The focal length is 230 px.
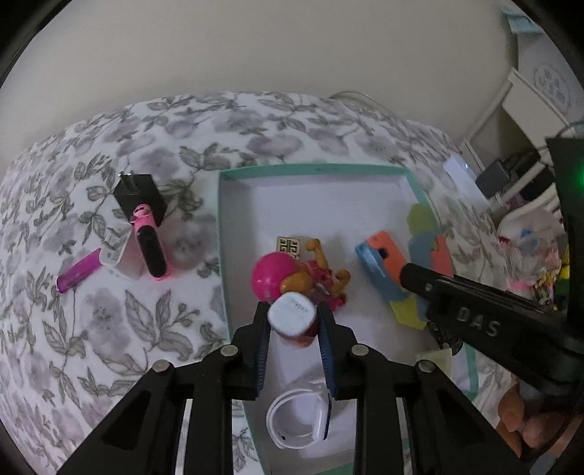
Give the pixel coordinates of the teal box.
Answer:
(223, 233)

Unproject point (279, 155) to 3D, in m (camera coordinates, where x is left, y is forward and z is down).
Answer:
(0.015, 0.262, -0.119)

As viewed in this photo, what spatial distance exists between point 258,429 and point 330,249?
0.181 metres

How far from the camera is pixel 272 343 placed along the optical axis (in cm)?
17.8

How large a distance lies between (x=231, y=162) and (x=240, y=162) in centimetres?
1.0

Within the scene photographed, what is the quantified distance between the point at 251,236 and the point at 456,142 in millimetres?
608

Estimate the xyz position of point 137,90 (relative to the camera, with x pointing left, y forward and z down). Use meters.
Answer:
(0.311, 0.282, -0.325)

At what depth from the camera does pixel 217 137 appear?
0.864 ft

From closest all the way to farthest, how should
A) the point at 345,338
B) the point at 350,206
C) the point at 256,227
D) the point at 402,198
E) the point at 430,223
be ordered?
the point at 345,338 < the point at 430,223 < the point at 256,227 < the point at 350,206 < the point at 402,198

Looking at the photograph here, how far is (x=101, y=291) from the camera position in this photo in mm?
168

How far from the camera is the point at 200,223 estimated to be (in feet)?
0.700

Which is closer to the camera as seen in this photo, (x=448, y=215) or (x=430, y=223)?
(x=430, y=223)

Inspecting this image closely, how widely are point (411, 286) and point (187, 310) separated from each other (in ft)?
0.600

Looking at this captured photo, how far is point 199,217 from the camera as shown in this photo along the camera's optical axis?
21.6cm

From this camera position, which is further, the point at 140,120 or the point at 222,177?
the point at 140,120

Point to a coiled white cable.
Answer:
[295, 420]

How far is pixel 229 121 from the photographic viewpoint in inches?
11.03

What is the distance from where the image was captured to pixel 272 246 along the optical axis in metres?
0.212

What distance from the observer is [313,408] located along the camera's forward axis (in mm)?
158
